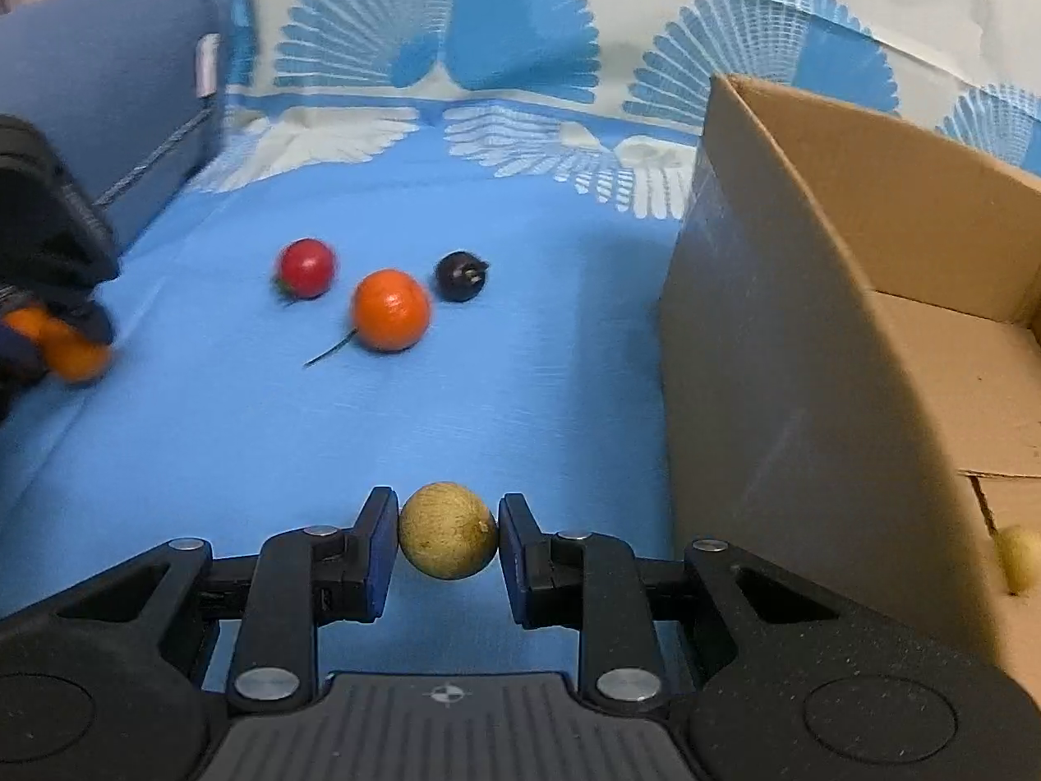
The dark round fruit at (462, 277), when compared with the open cardboard box at (826, 321) in the photo, sits on the left.
Pushing the dark round fruit at (462, 277) to the open cardboard box at (826, 321) moves it, in depth from the camera, closer
The side of the image the open cardboard box at (826, 321) must move toward to reach the pale tan round fruit at (448, 530) is the left.
